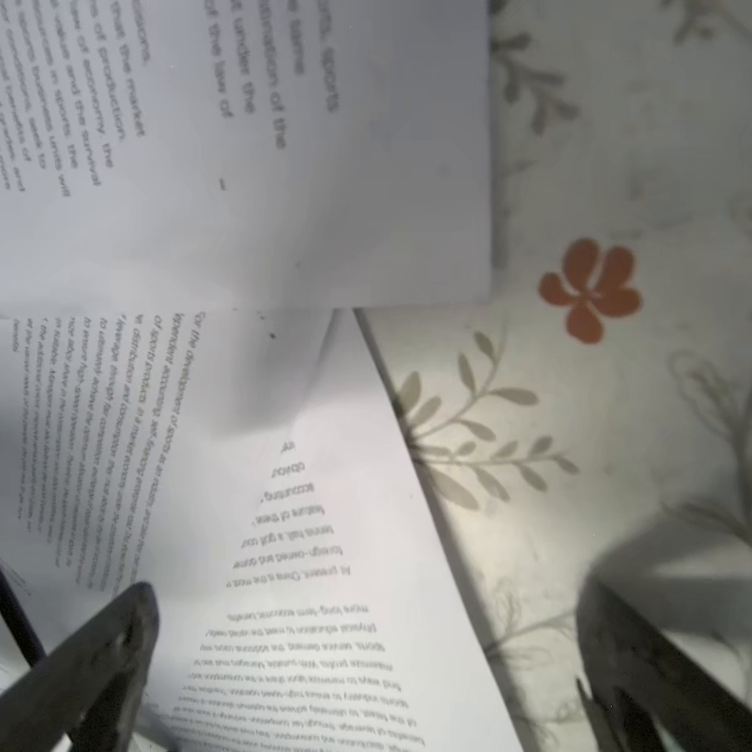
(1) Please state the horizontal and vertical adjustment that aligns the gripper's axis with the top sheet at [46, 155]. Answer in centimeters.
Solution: 8.9 centimeters left, then 8.4 centimeters up
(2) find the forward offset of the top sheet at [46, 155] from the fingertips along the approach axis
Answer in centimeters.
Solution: 7.0 centimeters
